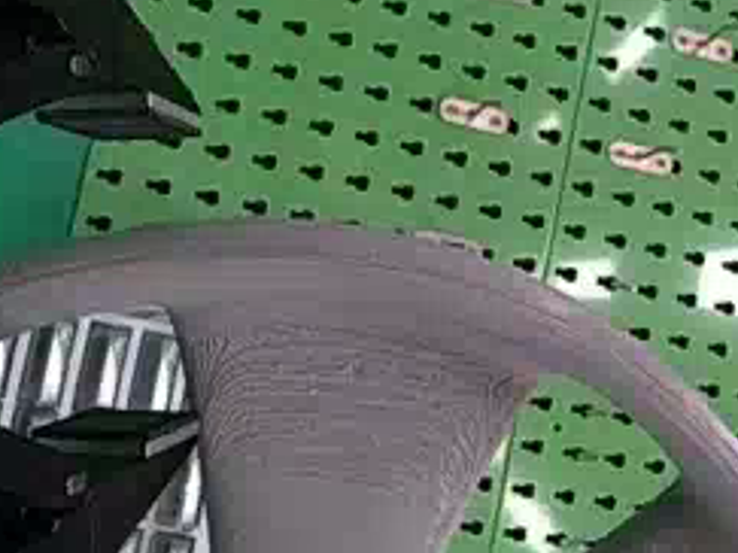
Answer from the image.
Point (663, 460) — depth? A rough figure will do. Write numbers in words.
Seventy centimetres.
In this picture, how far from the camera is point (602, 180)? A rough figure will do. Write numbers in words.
Seventy centimetres.
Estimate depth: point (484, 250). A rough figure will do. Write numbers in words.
Seventy-one centimetres.
